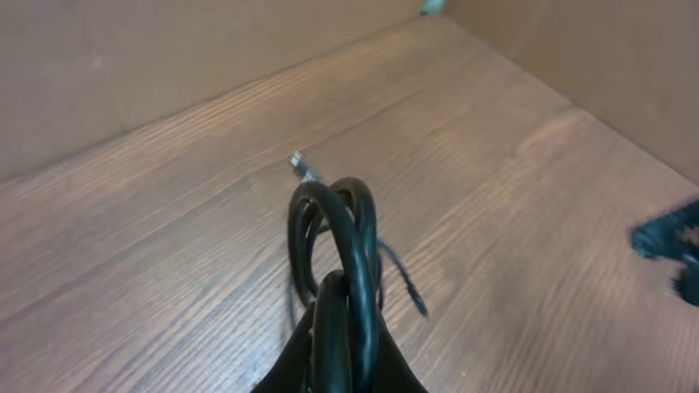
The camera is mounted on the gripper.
What depth does the camera see point column 587, row 64 at?
Answer:
69.5 cm.
dist point column 73, row 364 to point column 651, row 42?
Answer:
93.6 cm.
Point column 604, row 83 is how far from the camera?
Answer:
69.0 cm.
